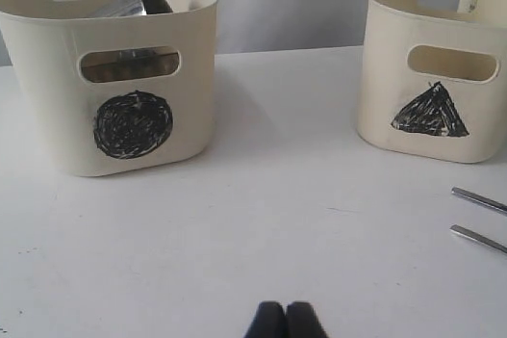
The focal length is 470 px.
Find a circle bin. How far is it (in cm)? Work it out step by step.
Location: (108, 86)
Endpoints: (24, 88), (213, 88)
Size in pixels = 213 − 24 = 189 px
Actual size ≈ 14.9 cm
Distance = focal length × actual size ÷ size in pixels = 470 × 14.9 ÷ 189 = 37.1 cm
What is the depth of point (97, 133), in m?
0.395
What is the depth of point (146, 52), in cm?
40.6
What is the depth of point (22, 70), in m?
0.349
